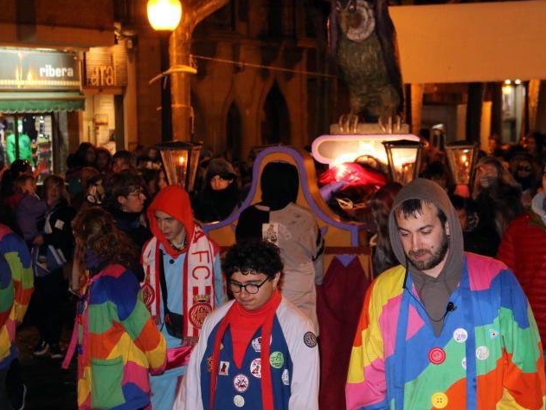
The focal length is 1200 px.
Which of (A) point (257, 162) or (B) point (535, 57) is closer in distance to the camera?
(A) point (257, 162)

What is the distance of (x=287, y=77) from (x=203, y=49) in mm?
5518

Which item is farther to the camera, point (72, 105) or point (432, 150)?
point (72, 105)

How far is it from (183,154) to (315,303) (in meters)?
3.71

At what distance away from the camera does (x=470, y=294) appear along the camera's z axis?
416cm

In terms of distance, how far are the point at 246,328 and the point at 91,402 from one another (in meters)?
1.66

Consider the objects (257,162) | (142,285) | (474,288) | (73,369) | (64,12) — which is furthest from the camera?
(64,12)

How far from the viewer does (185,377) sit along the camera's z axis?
16.7ft

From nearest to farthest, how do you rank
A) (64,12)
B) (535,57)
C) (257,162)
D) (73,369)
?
(257,162) → (73,369) → (535,57) → (64,12)

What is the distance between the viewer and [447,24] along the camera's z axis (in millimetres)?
15574

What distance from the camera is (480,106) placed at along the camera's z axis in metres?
30.8

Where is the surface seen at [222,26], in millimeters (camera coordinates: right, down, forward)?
(-1395, -4968, 33742)

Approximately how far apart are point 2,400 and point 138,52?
22390mm

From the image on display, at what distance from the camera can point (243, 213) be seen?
766 centimetres

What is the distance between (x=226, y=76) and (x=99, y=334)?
92.0ft

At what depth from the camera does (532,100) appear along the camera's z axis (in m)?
33.1

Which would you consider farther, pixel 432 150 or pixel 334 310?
pixel 432 150

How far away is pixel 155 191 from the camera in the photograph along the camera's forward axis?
12789mm

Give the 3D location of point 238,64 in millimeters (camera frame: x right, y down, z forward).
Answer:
(-980, -3983, 34364)

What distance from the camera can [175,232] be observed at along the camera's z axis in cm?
698

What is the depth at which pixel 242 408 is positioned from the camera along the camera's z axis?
4958mm

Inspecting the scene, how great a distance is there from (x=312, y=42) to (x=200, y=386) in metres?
33.9

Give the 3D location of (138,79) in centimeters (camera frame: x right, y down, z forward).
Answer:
(-327, -304, 2944)
